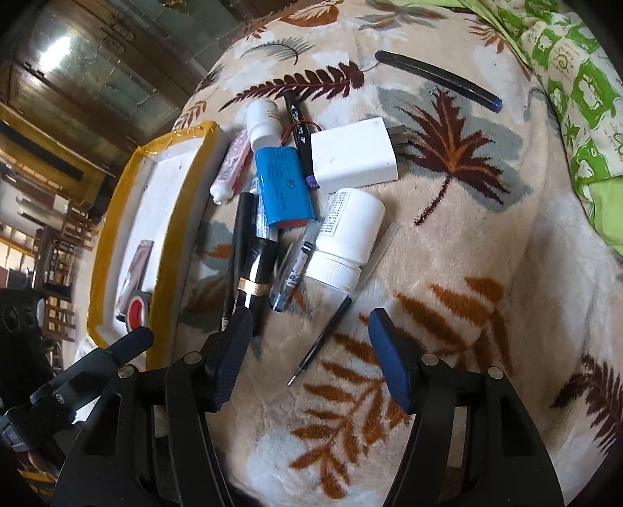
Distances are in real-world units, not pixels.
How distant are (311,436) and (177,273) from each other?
0.180 m

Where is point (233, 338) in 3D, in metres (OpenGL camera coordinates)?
(-0.031, -0.034, -0.092)

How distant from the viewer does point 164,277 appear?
0.622 feet

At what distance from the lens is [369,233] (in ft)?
0.430

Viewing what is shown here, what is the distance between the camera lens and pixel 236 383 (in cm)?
16.2

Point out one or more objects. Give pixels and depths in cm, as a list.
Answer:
- thin pen refill [323, 339]: 14.6 cm
- blue battery [282, 187]: 16.9 cm
- white charger [354, 155]: 14.6 cm
- white bottle [346, 237]: 12.9 cm
- black-and-gold lipstick [256, 273]: 15.9 cm

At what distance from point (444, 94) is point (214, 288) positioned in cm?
27.1

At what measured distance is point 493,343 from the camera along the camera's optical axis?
0.323ft

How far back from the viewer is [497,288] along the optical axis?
0.104m

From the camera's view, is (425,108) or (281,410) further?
(425,108)

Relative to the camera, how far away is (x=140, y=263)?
254 millimetres

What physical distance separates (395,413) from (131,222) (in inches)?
15.73

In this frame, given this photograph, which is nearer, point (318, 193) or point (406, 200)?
point (406, 200)

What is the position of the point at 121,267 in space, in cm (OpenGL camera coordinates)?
(-28.3, -1.9, -28.1)

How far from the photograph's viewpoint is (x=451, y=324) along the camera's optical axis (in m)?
0.113

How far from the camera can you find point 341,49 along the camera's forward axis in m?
0.215

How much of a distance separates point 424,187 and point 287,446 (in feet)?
0.623

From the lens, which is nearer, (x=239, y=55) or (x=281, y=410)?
(x=281, y=410)
